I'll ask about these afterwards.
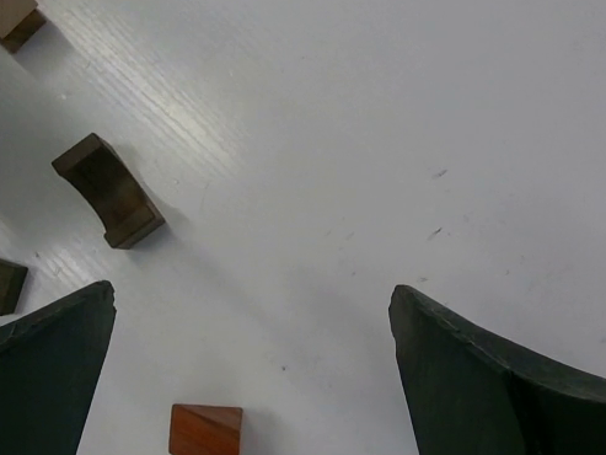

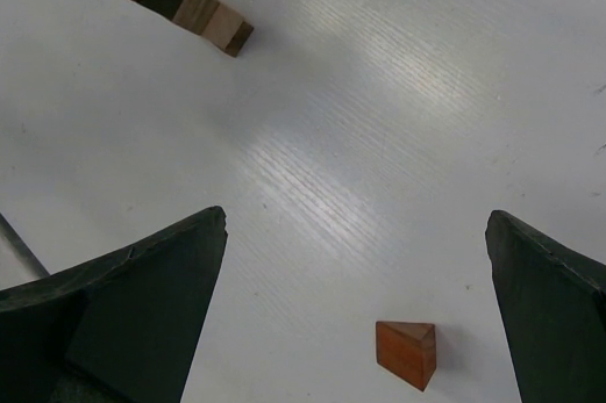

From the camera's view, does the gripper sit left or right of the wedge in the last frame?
left
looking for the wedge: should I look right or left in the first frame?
left
